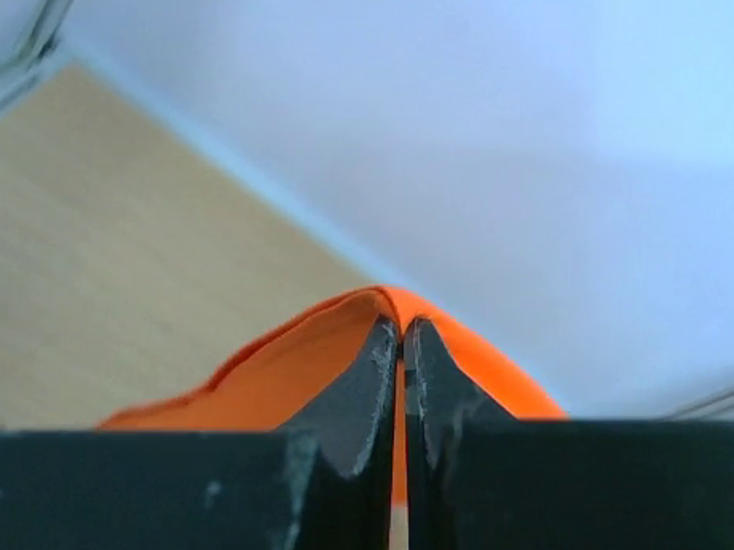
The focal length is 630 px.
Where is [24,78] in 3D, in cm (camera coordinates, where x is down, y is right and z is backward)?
(-24.7, -42.8, -80.8)

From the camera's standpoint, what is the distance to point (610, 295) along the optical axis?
976 millimetres

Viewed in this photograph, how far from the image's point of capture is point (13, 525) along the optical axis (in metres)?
0.032

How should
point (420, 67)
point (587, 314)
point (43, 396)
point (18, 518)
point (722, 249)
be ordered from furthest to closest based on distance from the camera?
point (587, 314), point (722, 249), point (420, 67), point (43, 396), point (18, 518)

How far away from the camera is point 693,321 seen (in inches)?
38.54

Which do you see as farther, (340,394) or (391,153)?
(391,153)

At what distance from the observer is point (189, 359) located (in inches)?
29.60

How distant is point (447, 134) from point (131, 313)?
0.456m

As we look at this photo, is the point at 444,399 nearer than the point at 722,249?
Yes

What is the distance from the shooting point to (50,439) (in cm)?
3.5

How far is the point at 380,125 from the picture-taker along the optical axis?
85.2cm

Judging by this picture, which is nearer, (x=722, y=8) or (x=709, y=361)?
(x=722, y=8)

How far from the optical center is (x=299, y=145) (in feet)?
2.952

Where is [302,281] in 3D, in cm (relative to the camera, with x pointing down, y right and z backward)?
(0.9, -9.3, -93.3)

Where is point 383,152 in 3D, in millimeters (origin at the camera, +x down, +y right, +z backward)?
(-173, 24, -879)

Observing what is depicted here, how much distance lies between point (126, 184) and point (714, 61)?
2.441 feet

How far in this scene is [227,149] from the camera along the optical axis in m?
0.927

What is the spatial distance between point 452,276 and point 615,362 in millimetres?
341

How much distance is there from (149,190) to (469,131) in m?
0.431

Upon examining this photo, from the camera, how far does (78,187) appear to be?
30.53 inches

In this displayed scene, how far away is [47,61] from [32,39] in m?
0.031

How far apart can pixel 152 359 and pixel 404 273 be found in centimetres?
43.5

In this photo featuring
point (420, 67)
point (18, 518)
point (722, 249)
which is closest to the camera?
point (18, 518)
